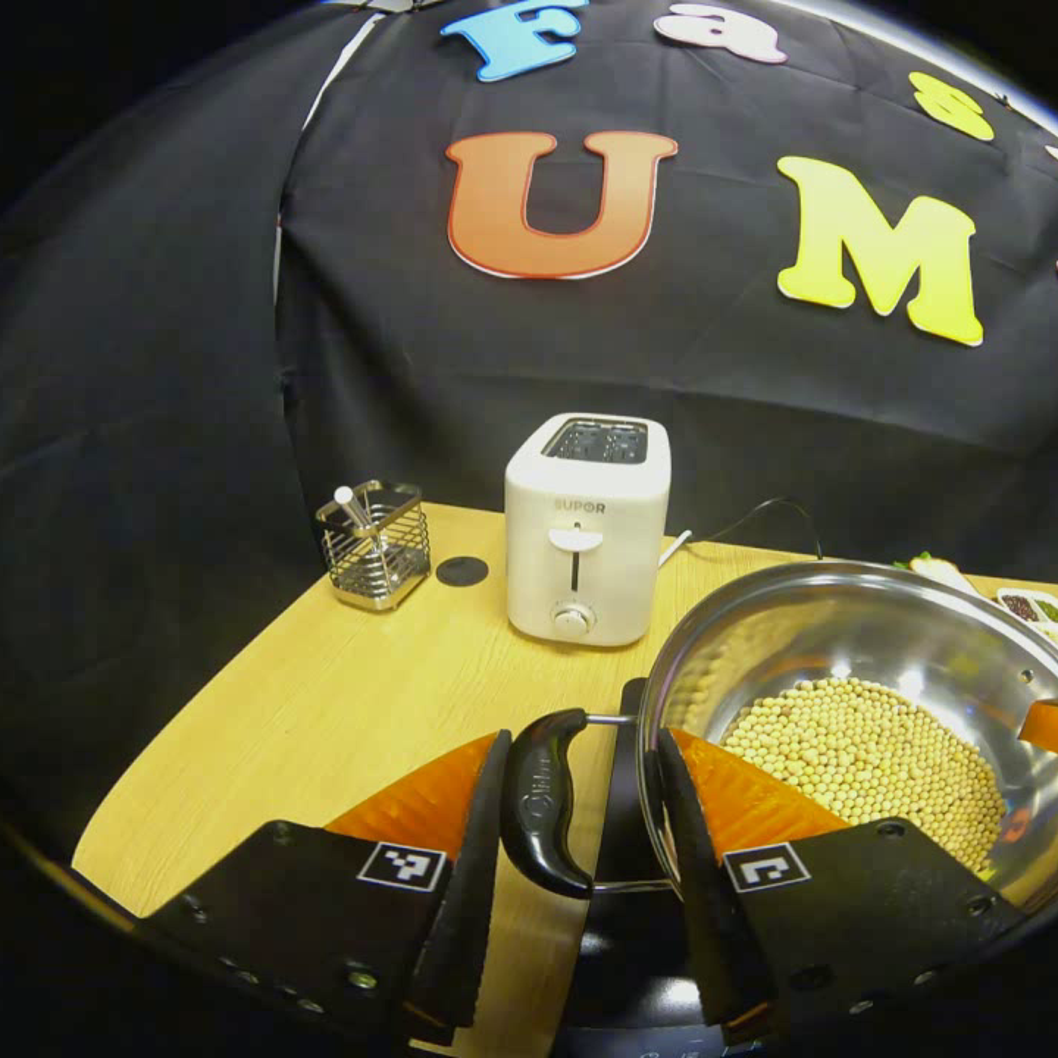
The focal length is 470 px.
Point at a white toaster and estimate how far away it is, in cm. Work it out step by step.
Pixel: (585, 475)
Edge pixels: (505, 520), (662, 536)
Size in the image = √((662 - 505)² + (536 - 520)²) = 158 px
Physical size ≈ 11.7 cm
Distance from the camera = focal length × physical size / size in the image = 470 × 11.7 / 158 = 34.8 cm
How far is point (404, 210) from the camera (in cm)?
52.4
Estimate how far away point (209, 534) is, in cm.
61.1
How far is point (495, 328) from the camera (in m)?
0.629
